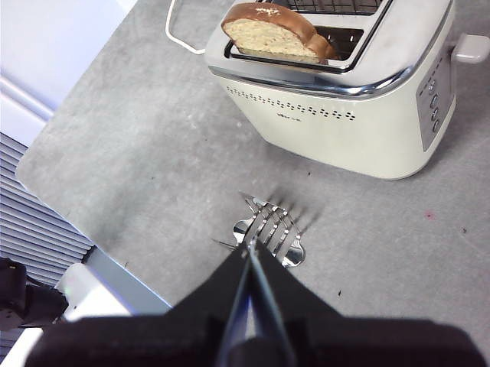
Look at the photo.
does the toaster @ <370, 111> fall within 380 millimeters of gripper tips
Reply YES or NO.

YES

gripper pushed 470 millimeters where it points... still short of the button @ <432, 86>? Reply YES or NO.

NO

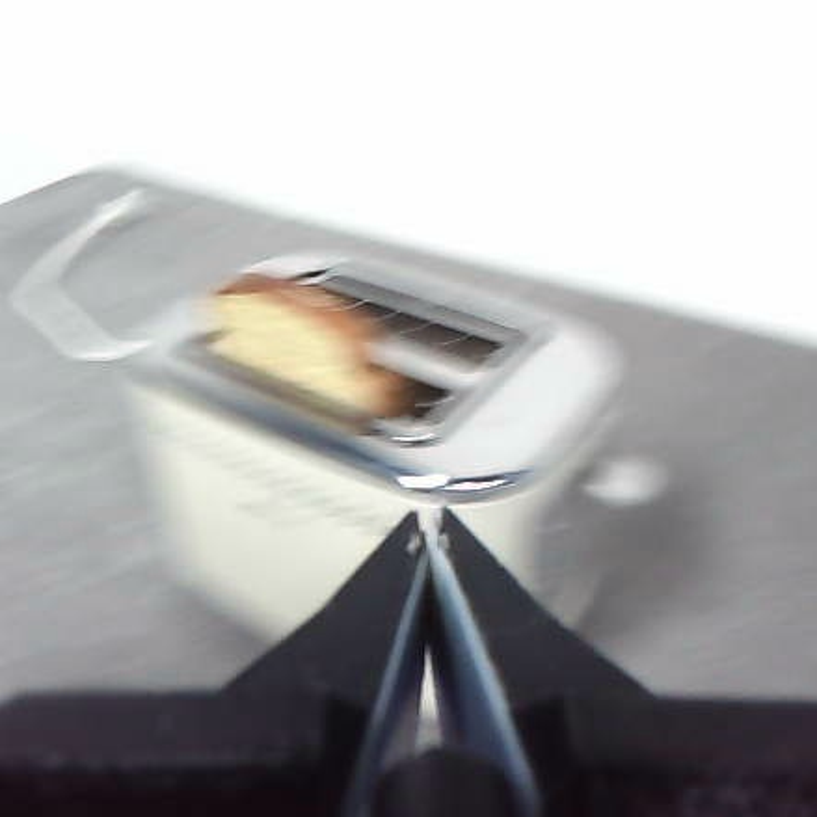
does the toaster fall within 700 millimeters of gripper tips
Reply YES or NO.

YES

gripper pushed 200 millimeters where it points... still short of the bread? Reply YES or NO.

YES

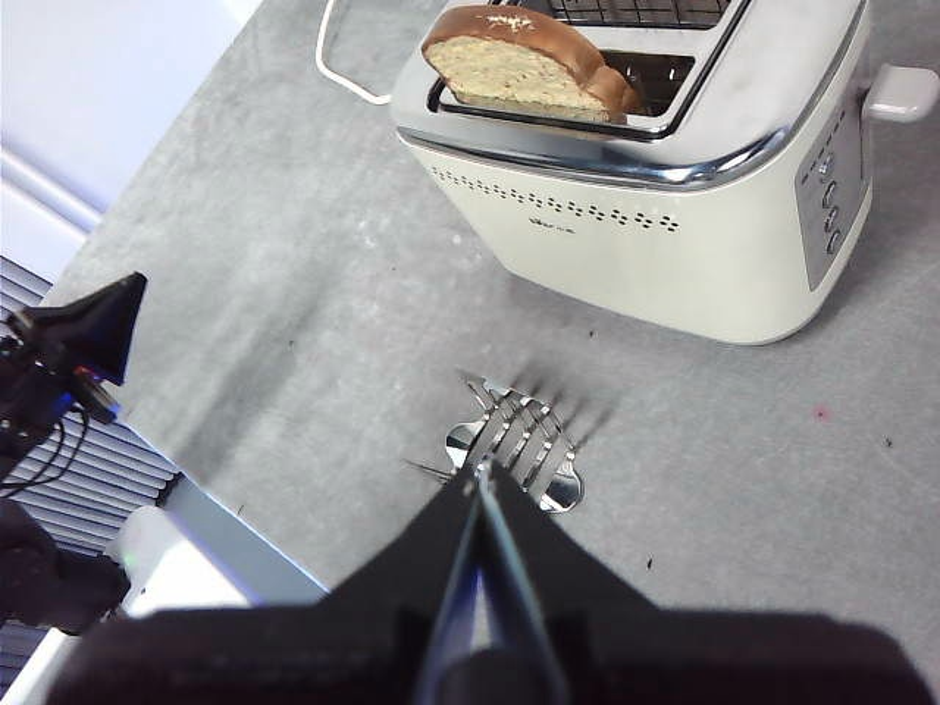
does the toaster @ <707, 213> fall within 400 millimeters of gripper tips
Reply YES or NO.

YES

gripper pushed 400 millimeters where it points... still short of the bread? Reply YES or NO.

NO

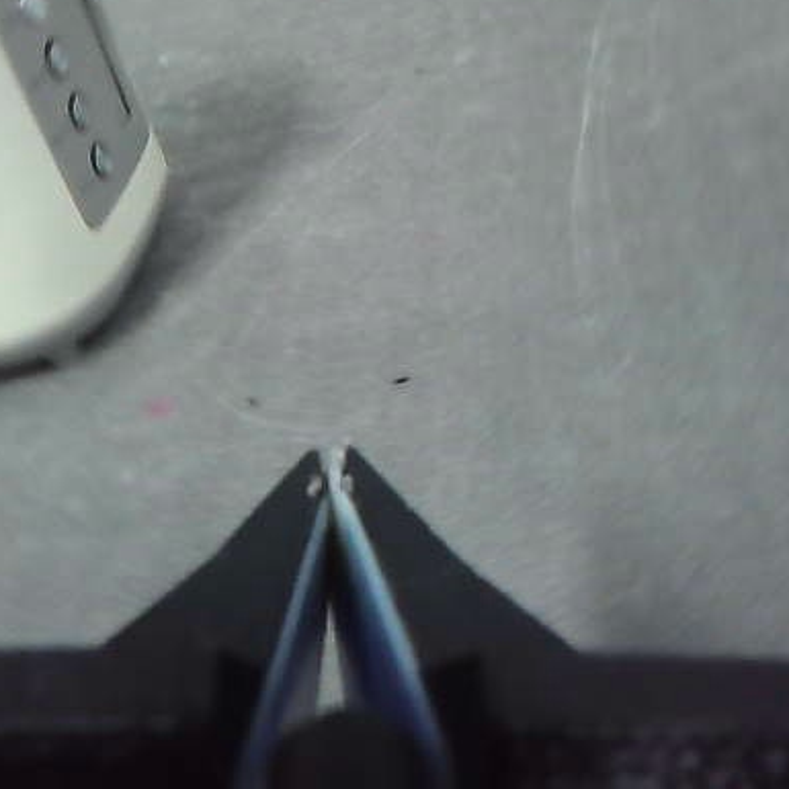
does the button @ <58, 60> fall within 100 millimeters of gripper tips
Reply YES or NO.

NO

